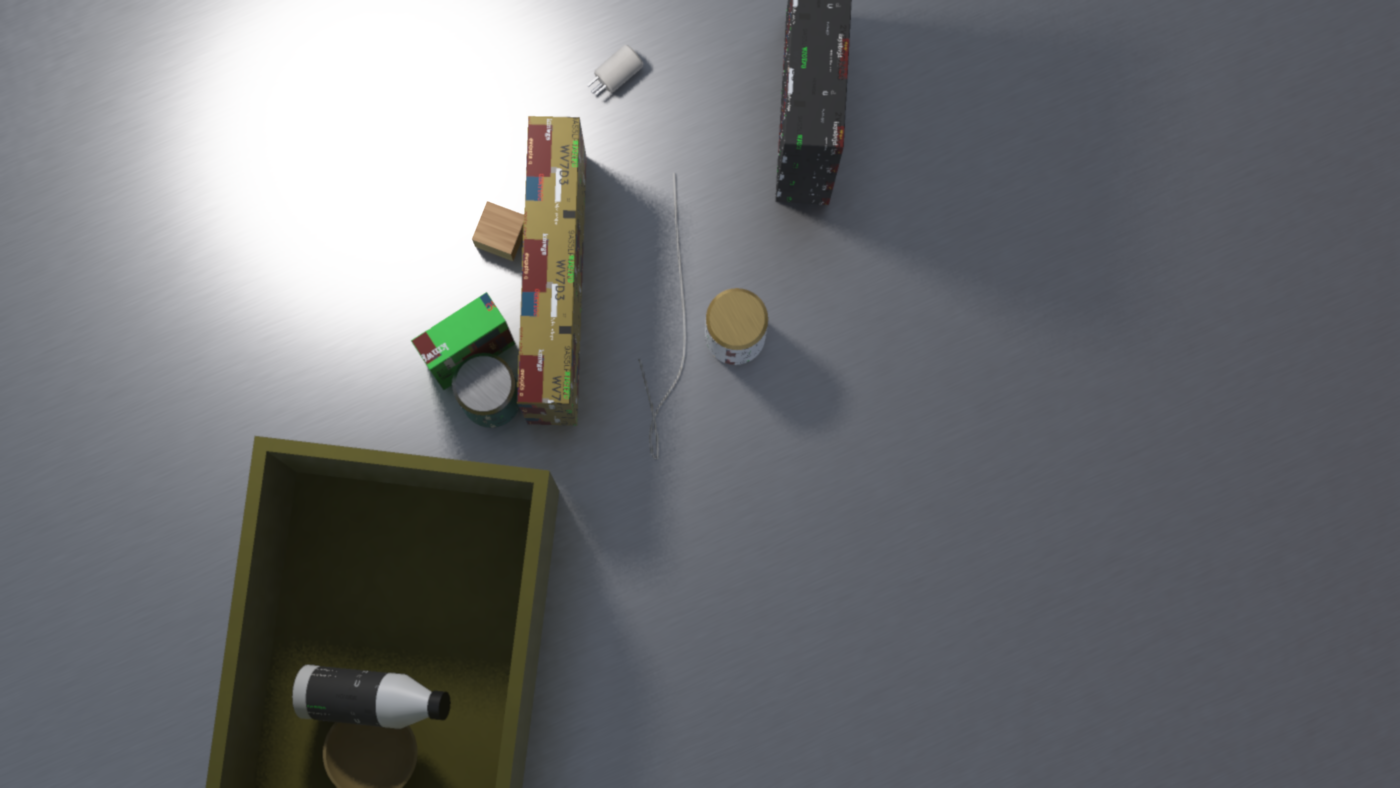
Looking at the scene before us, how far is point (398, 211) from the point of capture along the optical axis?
305.1 centimetres

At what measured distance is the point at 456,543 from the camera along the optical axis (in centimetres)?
300.2

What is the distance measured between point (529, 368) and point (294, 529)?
14.10 inches

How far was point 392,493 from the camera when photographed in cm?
300.9

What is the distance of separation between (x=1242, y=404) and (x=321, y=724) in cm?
105.8

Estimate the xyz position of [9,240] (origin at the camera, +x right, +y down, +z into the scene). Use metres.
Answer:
(-0.759, -0.169, 3.045)

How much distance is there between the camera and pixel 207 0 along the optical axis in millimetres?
3080

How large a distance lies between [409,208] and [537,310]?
28.5 centimetres

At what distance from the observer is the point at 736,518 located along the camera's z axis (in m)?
3.010

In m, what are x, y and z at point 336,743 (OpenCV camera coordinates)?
(-0.385, 0.370, 2.937)

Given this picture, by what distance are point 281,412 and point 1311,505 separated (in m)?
1.126

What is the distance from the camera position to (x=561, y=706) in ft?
9.788

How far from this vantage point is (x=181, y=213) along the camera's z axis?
3.050 meters

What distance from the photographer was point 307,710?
2898 mm
